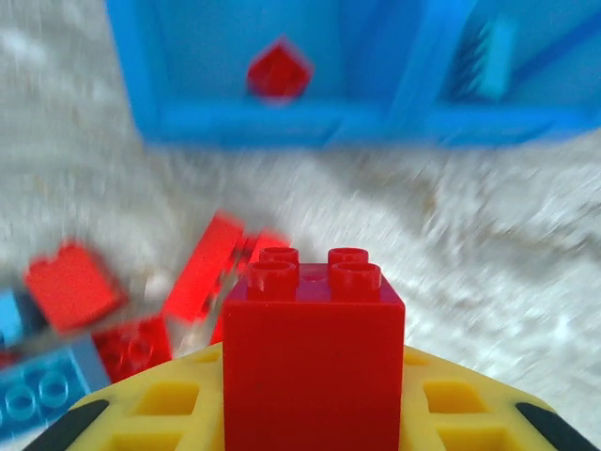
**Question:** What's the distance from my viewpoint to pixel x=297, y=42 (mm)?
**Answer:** 275 millimeters from the camera.

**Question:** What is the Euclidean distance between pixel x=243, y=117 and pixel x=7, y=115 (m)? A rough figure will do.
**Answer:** Roughly 0.15 meters.

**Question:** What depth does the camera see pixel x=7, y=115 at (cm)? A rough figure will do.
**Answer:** That's 23 centimeters.

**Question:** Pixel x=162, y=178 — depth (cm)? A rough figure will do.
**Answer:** Depth: 24 centimeters.

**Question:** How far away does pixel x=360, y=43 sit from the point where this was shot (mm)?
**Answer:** The depth is 248 millimeters.

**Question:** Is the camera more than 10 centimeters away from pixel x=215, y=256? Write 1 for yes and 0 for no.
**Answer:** 1

